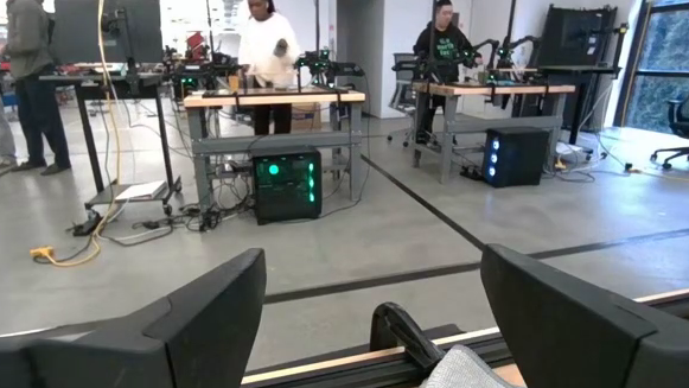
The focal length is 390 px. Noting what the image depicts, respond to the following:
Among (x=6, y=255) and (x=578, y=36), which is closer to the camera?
(x=6, y=255)

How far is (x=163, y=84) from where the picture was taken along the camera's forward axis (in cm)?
257.1

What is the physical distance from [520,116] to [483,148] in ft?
1.353

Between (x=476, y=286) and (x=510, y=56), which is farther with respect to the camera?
(x=510, y=56)

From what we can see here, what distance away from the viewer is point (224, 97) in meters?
2.393

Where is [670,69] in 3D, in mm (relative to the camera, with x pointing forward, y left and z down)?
(4294, -3613, -1381)

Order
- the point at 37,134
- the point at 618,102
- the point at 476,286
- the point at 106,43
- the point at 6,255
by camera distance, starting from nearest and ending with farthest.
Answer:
the point at 476,286 < the point at 6,255 < the point at 106,43 < the point at 37,134 < the point at 618,102

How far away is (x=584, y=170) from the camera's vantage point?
12.156 feet

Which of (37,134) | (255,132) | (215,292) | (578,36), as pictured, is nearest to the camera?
(215,292)

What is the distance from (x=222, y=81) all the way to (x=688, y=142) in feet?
15.728

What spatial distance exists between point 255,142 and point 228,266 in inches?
96.88

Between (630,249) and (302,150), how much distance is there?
2.035 meters

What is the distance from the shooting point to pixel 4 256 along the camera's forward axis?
2103 millimetres

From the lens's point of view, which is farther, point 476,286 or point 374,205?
point 374,205

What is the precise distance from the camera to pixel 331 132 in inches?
107.12

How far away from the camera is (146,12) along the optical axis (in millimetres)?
2394

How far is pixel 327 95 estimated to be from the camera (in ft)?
8.241

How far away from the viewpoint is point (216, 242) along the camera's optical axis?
2.302 metres

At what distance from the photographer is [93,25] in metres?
2.317

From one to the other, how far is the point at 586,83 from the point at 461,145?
1.171 m

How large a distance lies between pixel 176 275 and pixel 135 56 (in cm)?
139.2

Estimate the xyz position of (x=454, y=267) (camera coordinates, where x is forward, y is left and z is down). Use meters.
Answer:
(2.046, -0.584, 0.390)

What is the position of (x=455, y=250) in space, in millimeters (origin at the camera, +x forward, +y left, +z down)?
(2214, -638, 327)
